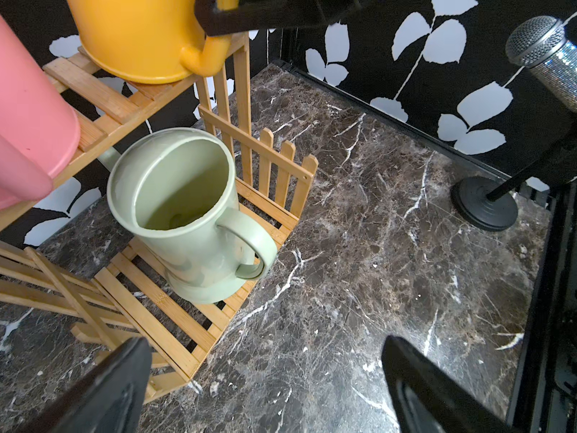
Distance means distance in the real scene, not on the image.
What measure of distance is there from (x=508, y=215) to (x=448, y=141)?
0.225m

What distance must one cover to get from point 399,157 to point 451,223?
16.3 centimetres

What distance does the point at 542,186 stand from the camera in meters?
0.588

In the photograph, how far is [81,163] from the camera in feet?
0.504

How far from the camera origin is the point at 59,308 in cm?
20.3

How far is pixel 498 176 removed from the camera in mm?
598

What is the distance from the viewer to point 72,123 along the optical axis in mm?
145

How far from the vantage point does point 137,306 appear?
346mm

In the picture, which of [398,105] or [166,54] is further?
[398,105]

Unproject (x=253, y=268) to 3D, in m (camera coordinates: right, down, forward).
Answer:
(-0.046, 0.062, 0.307)

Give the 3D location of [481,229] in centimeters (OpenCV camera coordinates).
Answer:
(36.1, 2.2, 49.8)

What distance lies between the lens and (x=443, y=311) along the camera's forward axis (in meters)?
0.421

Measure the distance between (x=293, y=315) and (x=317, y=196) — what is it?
216 millimetres

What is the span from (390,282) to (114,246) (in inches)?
18.83

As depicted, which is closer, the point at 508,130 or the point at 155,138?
the point at 155,138

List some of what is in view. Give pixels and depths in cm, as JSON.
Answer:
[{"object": "marble table", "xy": [392, 225], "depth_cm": 48.1}]

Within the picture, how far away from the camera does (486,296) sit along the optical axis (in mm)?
441

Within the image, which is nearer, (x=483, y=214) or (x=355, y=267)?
(x=355, y=267)
